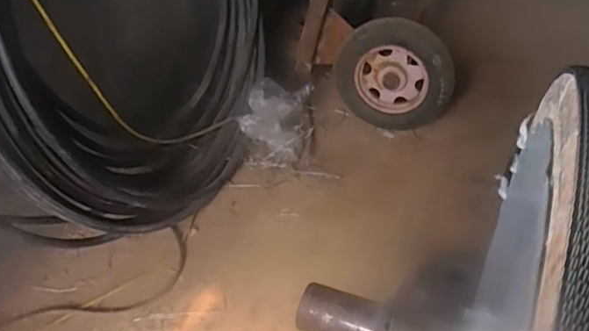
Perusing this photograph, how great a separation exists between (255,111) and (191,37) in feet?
1.070

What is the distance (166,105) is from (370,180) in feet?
2.080

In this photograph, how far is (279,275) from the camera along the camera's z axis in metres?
1.158

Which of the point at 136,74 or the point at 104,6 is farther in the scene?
the point at 136,74

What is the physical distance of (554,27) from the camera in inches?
84.78

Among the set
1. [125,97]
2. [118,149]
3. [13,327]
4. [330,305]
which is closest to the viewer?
[330,305]

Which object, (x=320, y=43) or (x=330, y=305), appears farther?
(x=320, y=43)

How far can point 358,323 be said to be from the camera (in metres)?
0.590

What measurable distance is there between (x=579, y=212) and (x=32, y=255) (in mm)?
1030

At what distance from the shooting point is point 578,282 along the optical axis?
0.976ft

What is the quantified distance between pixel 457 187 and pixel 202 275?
666mm

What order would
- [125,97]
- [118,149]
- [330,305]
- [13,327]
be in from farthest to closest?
[125,97] → [118,149] → [13,327] → [330,305]

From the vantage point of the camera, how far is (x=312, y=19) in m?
1.501

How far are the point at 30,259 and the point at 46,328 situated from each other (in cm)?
14.0

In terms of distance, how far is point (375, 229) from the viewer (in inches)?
48.99

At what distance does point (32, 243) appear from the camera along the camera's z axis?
3.462ft

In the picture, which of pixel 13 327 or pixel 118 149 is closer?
pixel 13 327

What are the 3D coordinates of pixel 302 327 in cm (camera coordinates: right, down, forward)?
(0.9, 18.7, 61.4)

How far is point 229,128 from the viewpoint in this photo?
4.759 feet

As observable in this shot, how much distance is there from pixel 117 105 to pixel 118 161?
20.1cm

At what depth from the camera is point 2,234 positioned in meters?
1.001

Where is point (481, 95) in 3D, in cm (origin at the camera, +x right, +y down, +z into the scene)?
(57.8, -21.7, 165.7)

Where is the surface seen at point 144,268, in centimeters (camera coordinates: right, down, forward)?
(-32.8, 22.5, 117.2)
